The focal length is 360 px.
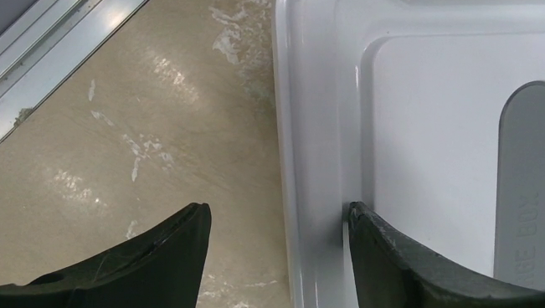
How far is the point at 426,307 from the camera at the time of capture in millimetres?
62

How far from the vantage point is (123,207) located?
0.917 feet

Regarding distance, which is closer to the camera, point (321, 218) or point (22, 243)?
point (321, 218)

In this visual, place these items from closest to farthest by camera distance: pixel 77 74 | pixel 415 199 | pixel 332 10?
pixel 332 10, pixel 415 199, pixel 77 74

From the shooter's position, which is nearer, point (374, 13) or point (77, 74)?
point (374, 13)

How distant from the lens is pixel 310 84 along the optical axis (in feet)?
0.42

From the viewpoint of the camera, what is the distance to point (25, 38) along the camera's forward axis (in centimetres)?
26.1

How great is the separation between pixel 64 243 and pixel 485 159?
28.6 cm

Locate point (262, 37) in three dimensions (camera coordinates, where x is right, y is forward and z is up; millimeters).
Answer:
(-7, 271, 88)

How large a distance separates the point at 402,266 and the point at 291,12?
0.09 meters

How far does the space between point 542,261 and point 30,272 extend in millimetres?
332

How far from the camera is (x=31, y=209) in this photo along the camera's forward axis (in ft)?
0.89

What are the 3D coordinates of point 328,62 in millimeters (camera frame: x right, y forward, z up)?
(20, 129, 33)

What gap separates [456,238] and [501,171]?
0.117 feet

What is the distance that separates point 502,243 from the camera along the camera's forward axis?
6.20 inches

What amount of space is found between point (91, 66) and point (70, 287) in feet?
0.76

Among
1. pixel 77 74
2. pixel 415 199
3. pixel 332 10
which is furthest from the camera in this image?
pixel 77 74

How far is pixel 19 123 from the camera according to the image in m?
0.26

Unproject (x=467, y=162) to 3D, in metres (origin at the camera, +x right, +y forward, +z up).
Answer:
(0.084, 0.148, -0.004)

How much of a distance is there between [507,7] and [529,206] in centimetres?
8.8

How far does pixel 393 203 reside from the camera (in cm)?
14.6

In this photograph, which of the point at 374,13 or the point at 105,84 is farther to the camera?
the point at 105,84

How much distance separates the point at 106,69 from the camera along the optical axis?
0.857ft
